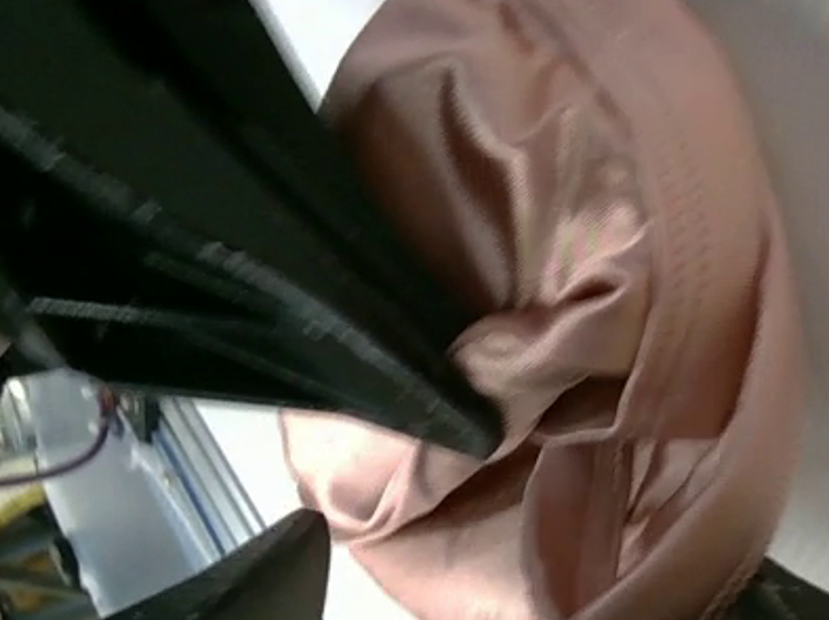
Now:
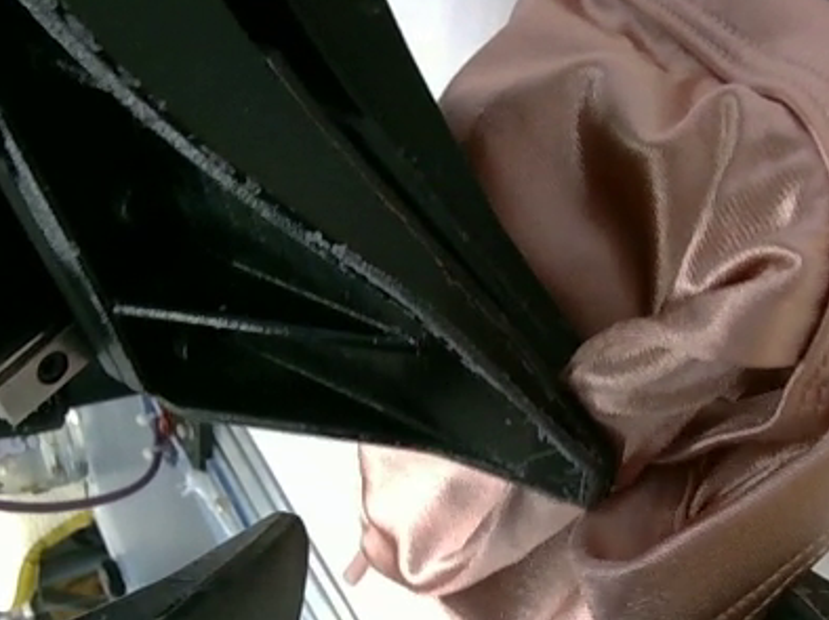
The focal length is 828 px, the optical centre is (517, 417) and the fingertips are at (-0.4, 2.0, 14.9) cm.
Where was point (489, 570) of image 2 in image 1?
[405, 518]
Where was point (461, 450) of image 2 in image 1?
[371, 417]
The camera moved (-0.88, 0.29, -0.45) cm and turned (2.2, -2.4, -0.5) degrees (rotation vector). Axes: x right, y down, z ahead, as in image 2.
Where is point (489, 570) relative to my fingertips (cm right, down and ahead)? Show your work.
Match in image 1: (405, 518)
Lens distortion: small
Without the rotation = (405, 518) rotated by (-2.2, 2.4, 0.5) degrees = (439, 549)
Shift in x = 439 - 489 = -50 px
Pixels from centre = 439 - 517 = -78 px
Depth = (focal length * move right - pixels from centre * move ahead) / shift = (828 * (-0.88) - (-78) * (-0.45)) / (-50) = (-728.64 - 35.1) / (-50) = -763.74 / (-50) = 15.3 cm
Right of the camera = (x - centre x) * depth / focal length = (489 - 517) * 15.3 / 828 = -0.5 cm
Down from the camera = (y - centre y) * depth / focal length = (570 - 417) * 15.3 / 828 = 2.8 cm
Offset = (right, down, depth) - fingertips = (-0.5, 2.8, 15.3) - (-0.4, 2.0, 14.9) = (-0.1, 0.8, 0.4) cm
Between the fingers? yes
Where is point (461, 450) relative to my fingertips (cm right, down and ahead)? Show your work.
Match in image 1: (371, 417)
Lens distortion: small
Without the rotation = (371, 417) rotated by (-2.2, 2.4, 0.5) degrees = (406, 448)
Shift in x = 406 - 461 = -55 px
Pixels from centre = 406 - 517 = -111 px
Depth = (focal length * move right - pixels from centre * move ahead) / shift = (828 * (-0.88) - (-111) * (-0.45)) / (-55) = (-728.64 - 49.95) / (-55) = -778.59 / (-55) = 14.2 cm
Right of the camera = (x - centre x) * depth / focal length = (461 - 517) * 14.2 / 828 = -1.0 cm
Down from the camera = (y - centre y) * depth / focal length = (450 - 417) * 14.2 / 828 = 0.6 cm
Offset = (right, down, depth) - fingertips = (-1.0, 0.6, 14.2) - (-0.4, 2.0, 14.9) = (-0.6, -1.4, -0.7) cm
Between the fingers? maybe
